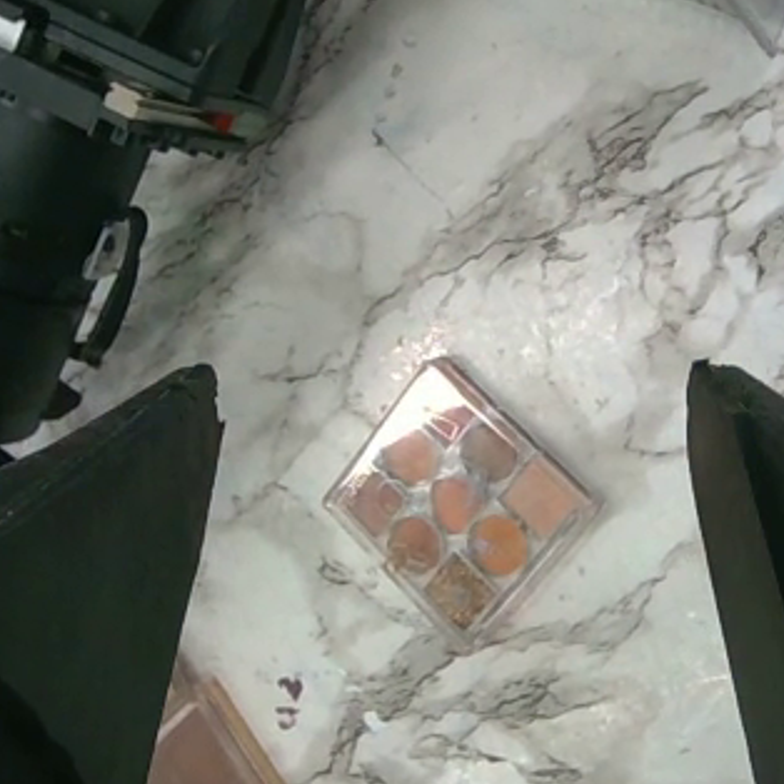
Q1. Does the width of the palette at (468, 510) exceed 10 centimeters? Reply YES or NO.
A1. NO

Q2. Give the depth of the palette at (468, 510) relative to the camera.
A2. 31.1 centimeters

